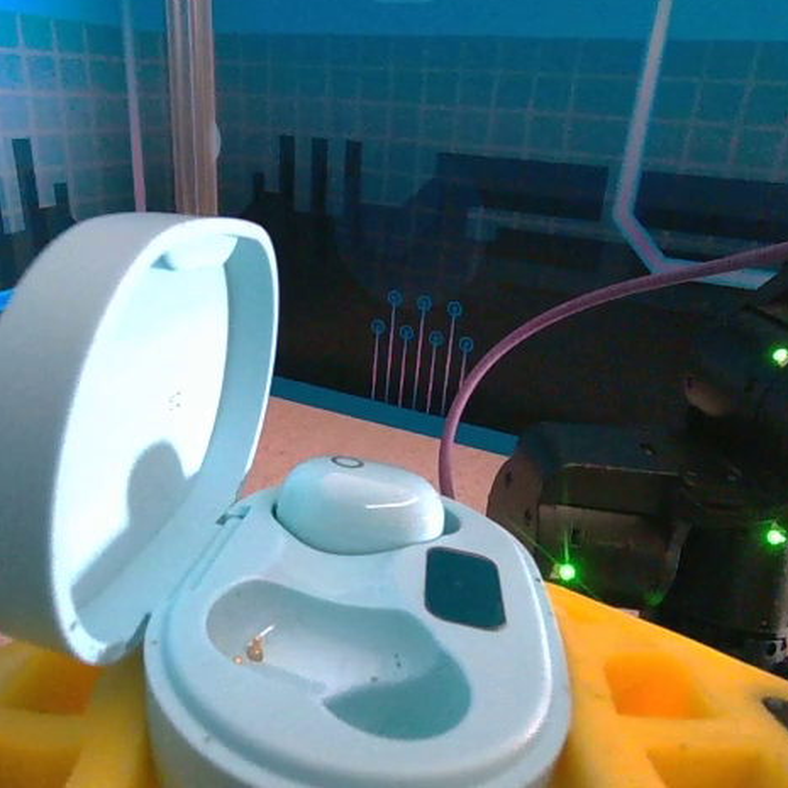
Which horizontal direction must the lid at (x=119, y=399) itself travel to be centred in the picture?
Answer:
Right.
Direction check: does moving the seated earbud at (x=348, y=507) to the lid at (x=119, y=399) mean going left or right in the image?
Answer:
Left.
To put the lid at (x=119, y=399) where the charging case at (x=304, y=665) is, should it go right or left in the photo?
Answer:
Right.
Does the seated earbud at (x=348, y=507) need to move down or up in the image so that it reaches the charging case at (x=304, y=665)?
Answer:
Down.
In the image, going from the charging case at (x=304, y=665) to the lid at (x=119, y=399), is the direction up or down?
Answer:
Up.
